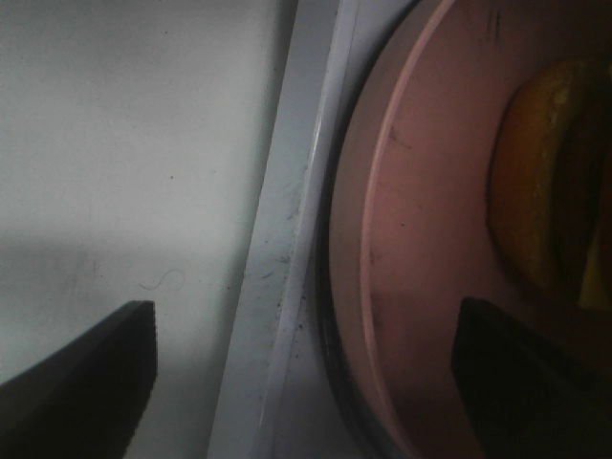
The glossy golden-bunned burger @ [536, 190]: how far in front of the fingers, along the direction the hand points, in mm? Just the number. 83
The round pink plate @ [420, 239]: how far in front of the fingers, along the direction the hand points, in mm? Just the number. 73
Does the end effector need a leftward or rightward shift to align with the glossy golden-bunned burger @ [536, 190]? right
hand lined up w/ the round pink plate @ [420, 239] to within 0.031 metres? No.
